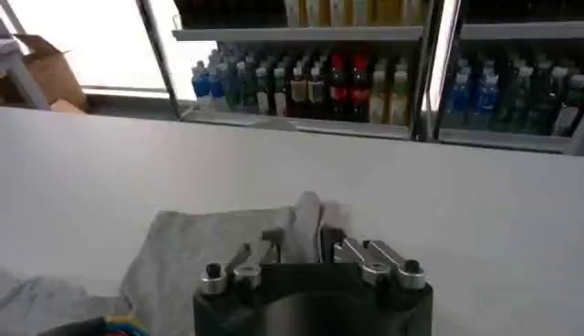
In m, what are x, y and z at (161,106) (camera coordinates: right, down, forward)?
(-1.002, -0.506, 2.260)

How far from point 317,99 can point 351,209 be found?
2.993ft

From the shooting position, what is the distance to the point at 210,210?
26.2 cm

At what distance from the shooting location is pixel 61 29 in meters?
2.172

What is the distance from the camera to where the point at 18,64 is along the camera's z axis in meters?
0.986

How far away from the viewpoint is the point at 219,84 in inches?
47.66

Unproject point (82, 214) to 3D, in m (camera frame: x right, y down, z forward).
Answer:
(-0.195, 0.037, 0.274)

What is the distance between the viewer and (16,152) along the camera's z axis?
377 millimetres

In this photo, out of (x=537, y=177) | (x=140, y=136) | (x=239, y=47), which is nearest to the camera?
(x=537, y=177)

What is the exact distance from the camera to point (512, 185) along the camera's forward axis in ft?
0.823

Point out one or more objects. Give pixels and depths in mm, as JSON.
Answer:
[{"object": "grey sleeve", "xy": [182, 246], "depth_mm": 234}]

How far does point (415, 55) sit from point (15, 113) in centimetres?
109.5

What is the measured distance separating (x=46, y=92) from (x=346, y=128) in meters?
2.121

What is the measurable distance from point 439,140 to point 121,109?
7.603ft

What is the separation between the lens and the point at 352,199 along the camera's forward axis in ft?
0.838

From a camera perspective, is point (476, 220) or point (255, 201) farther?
point (255, 201)

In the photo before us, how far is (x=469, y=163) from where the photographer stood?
0.911 ft

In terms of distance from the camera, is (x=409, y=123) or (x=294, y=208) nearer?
(x=294, y=208)
